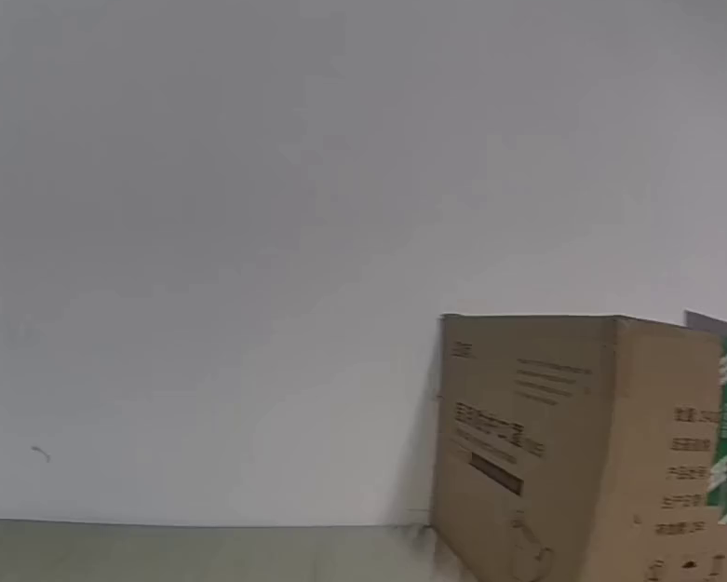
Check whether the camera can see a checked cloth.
No
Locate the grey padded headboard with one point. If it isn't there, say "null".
null
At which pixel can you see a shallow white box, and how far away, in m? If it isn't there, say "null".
null
